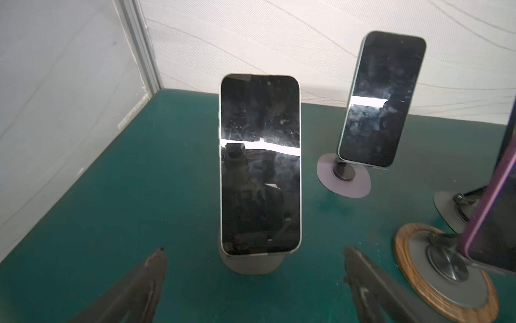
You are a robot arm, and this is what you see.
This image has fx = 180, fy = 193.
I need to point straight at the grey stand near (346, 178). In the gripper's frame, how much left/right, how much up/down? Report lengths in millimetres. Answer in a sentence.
In the gripper's frame, pointing the fingers straight at the grey stand near (346, 178) calls for a shift of 144 mm to the right and 65 mm down.

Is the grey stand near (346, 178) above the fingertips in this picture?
Yes.

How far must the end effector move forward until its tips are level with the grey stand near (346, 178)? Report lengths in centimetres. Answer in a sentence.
Along where the gripper points, the separation between its tips and the grey stand near (346, 178) is 17.2 cm.

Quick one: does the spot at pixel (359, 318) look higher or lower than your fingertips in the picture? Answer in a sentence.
In the picture, the spot at pixel (359, 318) appears lower than the fingertips.

